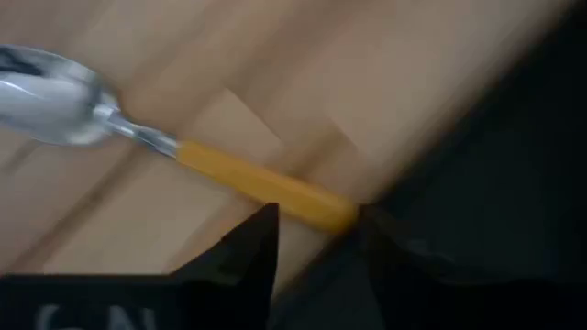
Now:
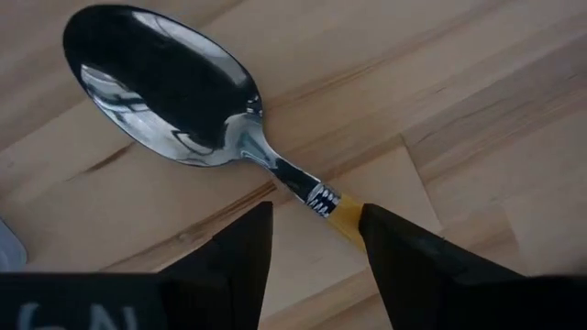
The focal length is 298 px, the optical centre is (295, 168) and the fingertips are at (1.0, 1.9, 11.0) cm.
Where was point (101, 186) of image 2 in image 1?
[21, 176]
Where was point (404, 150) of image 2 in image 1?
[228, 90]
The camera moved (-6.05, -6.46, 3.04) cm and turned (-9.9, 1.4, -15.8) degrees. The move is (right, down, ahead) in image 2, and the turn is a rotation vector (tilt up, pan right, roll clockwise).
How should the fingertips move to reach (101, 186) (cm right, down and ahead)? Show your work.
Same point in image 1: (21, 176)
Lens distortion: small
Corrected for the turn = (21, 176) rotated by (9.9, -1.4, 15.8) degrees = (14, 44)
Shift in y = 44 - 186 = -142 px
Pixels from centre = 44 - 168 = -124 px
Depth = (focal length · move down - pixels from centre · move ahead) / shift = (298 · (-6.46) - (-124) · 3.04) / (-142) = (-1925.08 - (-376.96)) / (-142) = -1548.12 / (-142) = 10.9 cm
Right of the camera = (x - centre x) · depth / focal length = (101 - 295) · 10.9 / 298 = -7.1 cm
Down from the camera = (y - centre y) · depth / focal length = (186 - 168) · 10.9 / 298 = 0.7 cm
Offset = (right, down, depth) - fingertips = (-7.1, 0.7, 10.9) - (1.0, 1.9, 11.0) = (-8.1, -1.2, -0.1) cm
Would closing now pinch that exact spot? no
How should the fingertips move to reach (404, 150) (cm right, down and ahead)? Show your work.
Same point in image 1: (228, 90)
Lens distortion: small
Corrected for the turn = (228, 90) rotated by (9.9, -1.4, 15.8) degrees = (248, 14)
Shift in x = 248 - 404 = -156 px
Pixels from centre = 248 - 295 = -47 px
Depth = (focal length · move right - pixels from centre · move ahead) / shift = (298 · (-6.05) - (-47) · 3.04) / (-156) = (-1802.9 - (-142.88)) / (-156) = -1660.02 / (-156) = 10.6 cm
Right of the camera = (x - centre x) · depth / focal length = (404 - 295) · 10.6 / 298 = 3.9 cm
Down from the camera = (y - centre y) · depth / focal length = (150 - 168) · 10.6 / 298 = -0.6 cm
Offset = (right, down, depth) - fingertips = (3.9, -0.6, 10.6) - (1.0, 1.9, 11.0) = (2.9, -2.5, -0.4) cm
Would closing now pinch that exact spot? no
